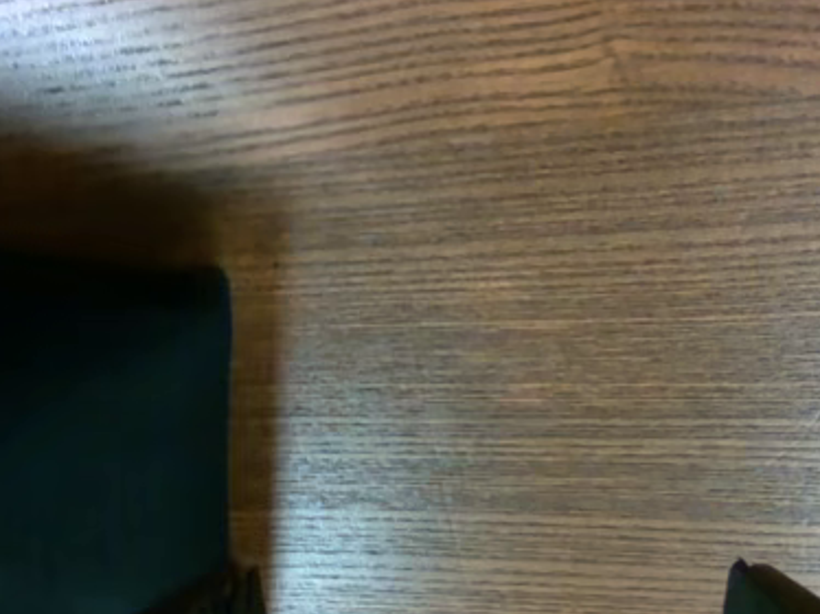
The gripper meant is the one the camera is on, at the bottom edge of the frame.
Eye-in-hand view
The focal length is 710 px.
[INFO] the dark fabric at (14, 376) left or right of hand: left
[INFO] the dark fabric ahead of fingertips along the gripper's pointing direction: 6.4 cm
